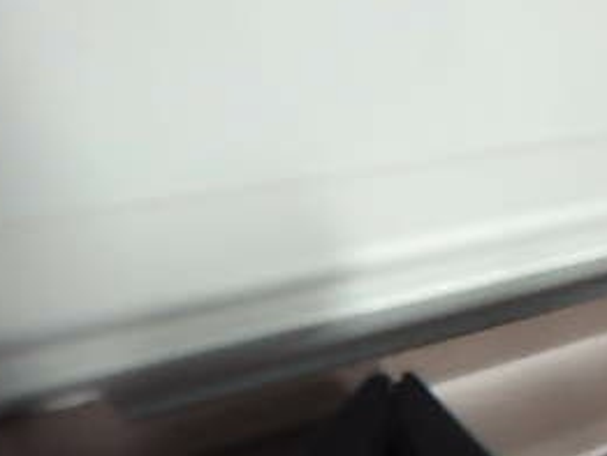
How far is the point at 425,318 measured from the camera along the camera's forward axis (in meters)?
0.147

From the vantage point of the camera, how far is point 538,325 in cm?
15.1

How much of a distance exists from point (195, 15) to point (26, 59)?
2.3cm

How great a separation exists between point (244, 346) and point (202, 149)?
0.024 meters

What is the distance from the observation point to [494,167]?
146 millimetres

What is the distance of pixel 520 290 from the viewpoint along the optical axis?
15.6cm

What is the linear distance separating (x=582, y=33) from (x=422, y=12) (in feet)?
0.097

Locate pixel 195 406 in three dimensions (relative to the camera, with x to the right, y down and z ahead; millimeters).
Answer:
(-13, 21, 126)

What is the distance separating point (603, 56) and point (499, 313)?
0.044 meters

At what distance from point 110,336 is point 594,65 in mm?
89

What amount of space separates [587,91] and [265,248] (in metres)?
0.063

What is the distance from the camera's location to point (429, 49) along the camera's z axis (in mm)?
150

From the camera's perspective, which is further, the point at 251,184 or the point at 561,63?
the point at 561,63

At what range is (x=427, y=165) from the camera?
14.1 cm

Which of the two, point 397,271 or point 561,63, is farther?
point 561,63

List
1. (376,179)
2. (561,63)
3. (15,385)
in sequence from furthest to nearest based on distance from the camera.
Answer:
1. (561,63)
2. (376,179)
3. (15,385)

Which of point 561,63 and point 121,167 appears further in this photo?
point 561,63

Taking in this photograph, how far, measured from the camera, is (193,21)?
0.136 meters

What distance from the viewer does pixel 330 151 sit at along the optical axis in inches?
5.36

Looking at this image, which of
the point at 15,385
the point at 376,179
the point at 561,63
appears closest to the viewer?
the point at 15,385

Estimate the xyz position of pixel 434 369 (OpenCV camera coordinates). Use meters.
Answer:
(0.018, 0.019, 0.140)

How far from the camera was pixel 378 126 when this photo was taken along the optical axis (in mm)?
141

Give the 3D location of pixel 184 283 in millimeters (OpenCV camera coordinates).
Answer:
(-13, 6, 121)
